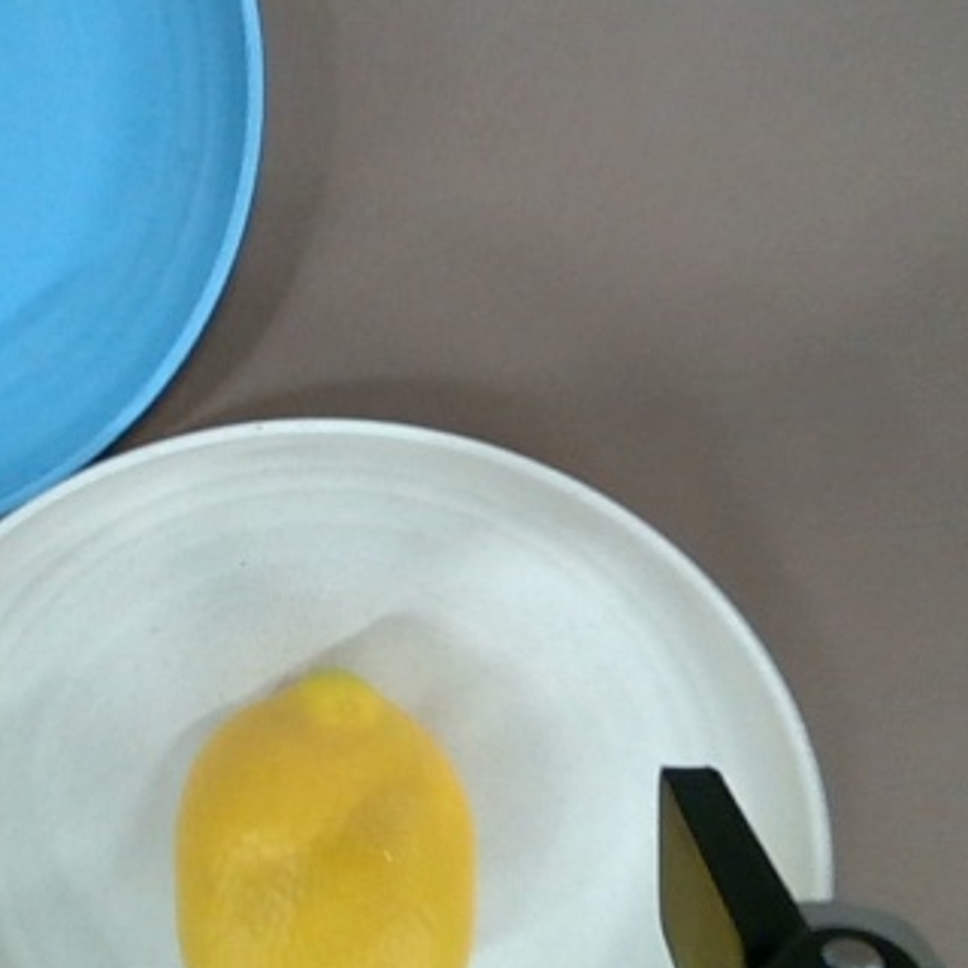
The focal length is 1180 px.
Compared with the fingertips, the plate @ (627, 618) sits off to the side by 63 mm to the right.
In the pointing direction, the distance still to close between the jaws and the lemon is 64 mm.
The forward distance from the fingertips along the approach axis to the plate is 88 mm.
